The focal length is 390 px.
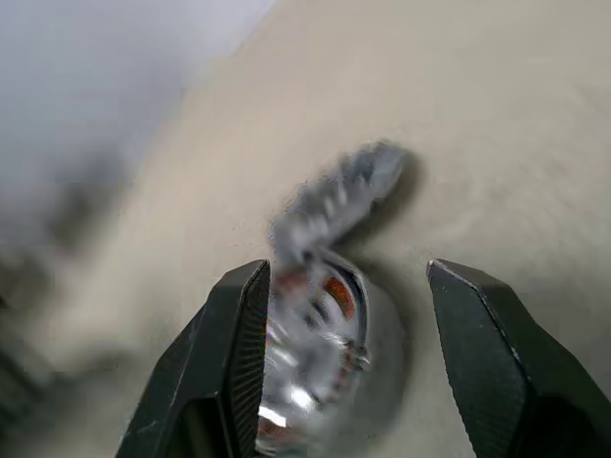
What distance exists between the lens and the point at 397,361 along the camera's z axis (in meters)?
0.132

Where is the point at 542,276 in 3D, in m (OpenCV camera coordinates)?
(0.072, 0.015, 0.118)

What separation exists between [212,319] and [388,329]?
0.078 meters

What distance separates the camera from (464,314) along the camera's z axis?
0.262 feet

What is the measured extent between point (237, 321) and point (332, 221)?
4.32 inches

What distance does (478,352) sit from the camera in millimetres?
73

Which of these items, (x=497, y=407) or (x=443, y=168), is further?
(x=443, y=168)

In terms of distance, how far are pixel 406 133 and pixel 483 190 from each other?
0.188 feet

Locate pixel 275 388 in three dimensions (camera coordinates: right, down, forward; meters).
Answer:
(-0.011, 0.058, 0.139)

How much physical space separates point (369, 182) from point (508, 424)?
0.401 feet

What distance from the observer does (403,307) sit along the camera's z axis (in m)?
0.147

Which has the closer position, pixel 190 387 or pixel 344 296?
pixel 190 387

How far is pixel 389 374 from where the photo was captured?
127mm

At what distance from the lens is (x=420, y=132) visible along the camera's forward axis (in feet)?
0.612

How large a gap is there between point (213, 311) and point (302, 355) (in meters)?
0.073

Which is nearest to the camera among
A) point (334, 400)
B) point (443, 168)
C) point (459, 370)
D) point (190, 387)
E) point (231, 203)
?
point (190, 387)

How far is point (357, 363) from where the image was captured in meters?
0.120

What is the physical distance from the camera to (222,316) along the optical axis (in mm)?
72

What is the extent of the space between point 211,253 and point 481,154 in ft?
0.664

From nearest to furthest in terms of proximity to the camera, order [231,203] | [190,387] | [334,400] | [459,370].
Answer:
[190,387] → [459,370] → [334,400] → [231,203]

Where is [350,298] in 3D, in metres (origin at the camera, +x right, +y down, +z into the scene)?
(0.016, 0.024, 0.136)

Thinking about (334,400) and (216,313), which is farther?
(334,400)

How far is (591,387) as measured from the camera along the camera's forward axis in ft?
0.198
